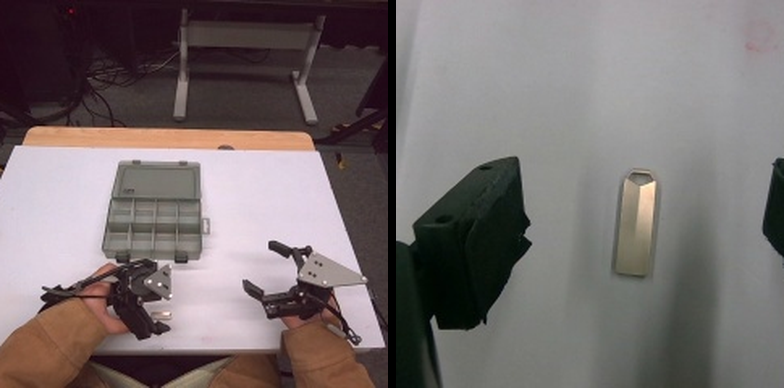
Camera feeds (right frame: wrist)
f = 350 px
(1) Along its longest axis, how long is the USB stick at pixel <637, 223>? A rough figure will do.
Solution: 0.04 meters
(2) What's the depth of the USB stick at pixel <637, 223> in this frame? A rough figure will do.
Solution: 0.13 meters
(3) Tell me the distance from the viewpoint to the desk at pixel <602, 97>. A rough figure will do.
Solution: 0.14 meters
